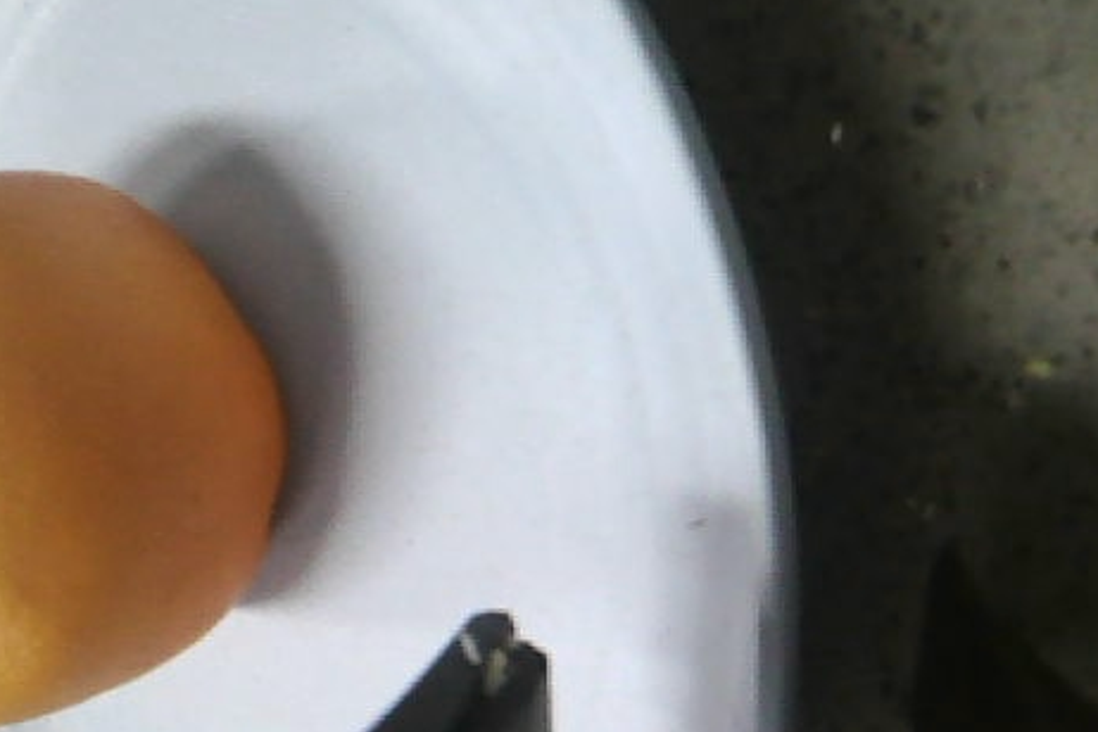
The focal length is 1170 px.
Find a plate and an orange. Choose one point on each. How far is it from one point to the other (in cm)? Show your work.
Plate: at (362, 55), depth ≈ 15.6 cm
Orange: at (115, 400), depth ≈ 14.2 cm
Offset in the image plane ≈ 5.2 cm
Depth offset = 15.6 - 14.2 = 1.4 cm
Total distance = √(offset in the image plane² + depth offset²) = √(5.2² + 1.4²) = 5.4 cm
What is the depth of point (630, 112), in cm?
12.7
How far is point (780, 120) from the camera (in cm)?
13.0
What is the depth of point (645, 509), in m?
0.139
